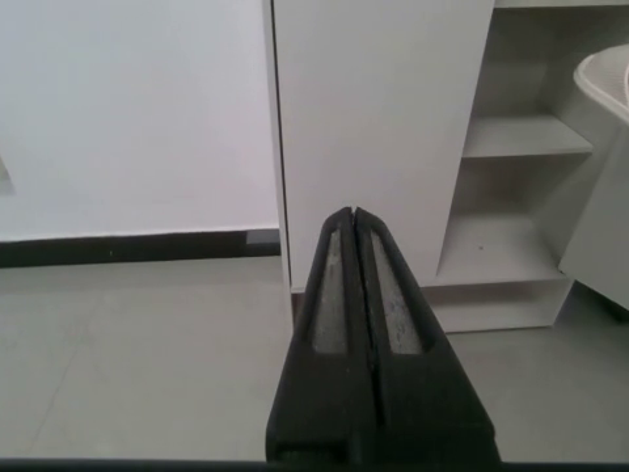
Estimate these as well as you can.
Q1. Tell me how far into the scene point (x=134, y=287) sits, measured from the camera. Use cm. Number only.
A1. 83.7

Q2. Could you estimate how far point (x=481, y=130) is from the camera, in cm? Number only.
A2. 66.3

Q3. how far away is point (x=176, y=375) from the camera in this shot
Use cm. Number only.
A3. 69.8

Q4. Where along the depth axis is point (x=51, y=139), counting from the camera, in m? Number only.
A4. 0.741

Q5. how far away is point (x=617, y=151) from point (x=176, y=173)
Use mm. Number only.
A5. 707

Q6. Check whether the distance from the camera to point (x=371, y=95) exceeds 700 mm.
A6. no

